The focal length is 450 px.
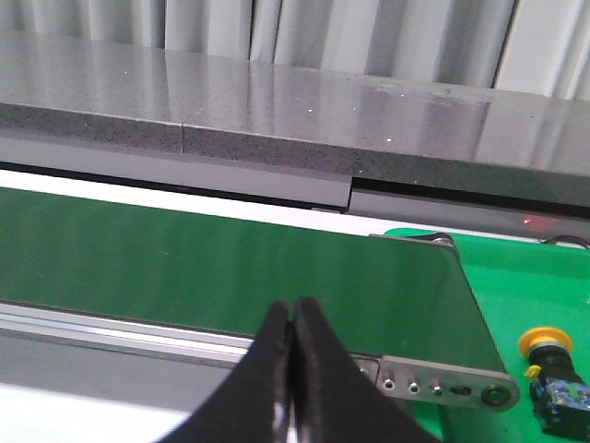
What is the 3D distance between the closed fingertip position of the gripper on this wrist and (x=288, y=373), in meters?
0.030

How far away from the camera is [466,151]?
1.923 feet

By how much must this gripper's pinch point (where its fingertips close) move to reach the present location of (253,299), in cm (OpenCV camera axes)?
(-2.9, 2.8, 19.3)

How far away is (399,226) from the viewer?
0.585 meters

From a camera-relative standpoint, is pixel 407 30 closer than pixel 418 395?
No

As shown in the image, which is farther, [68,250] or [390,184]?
[390,184]

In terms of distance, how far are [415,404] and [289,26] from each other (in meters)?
0.971

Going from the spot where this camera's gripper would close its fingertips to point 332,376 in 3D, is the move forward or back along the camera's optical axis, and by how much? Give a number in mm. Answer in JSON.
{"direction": "back", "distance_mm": 40}

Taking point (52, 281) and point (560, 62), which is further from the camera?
point (560, 62)

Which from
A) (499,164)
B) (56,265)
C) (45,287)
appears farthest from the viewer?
(499,164)

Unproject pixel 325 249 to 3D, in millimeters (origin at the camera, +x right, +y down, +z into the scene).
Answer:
(28, 32, 379)

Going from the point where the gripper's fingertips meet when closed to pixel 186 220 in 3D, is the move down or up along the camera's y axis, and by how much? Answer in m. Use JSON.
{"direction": "up", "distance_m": 0.024}

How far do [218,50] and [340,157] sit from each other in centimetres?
69.7

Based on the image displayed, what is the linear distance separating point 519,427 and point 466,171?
0.314 m

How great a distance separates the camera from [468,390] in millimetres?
266

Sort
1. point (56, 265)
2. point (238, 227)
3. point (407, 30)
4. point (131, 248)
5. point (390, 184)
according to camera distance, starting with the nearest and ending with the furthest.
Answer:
1. point (56, 265)
2. point (131, 248)
3. point (238, 227)
4. point (390, 184)
5. point (407, 30)

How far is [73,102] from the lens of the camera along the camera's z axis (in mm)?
607

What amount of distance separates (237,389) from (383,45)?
113.3 cm

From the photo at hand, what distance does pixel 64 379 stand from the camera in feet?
1.036

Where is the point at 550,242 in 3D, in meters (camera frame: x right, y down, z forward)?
(0.324, 0.039, 0.572)

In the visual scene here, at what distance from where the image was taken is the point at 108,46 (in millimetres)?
1058

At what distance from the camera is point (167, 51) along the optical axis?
3.593 ft

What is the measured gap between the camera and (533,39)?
1031 millimetres

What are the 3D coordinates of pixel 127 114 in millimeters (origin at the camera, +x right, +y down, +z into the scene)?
(-211, -123, 586)

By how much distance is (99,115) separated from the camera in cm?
57.5

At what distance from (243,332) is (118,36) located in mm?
1084

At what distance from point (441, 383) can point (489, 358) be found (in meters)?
0.036
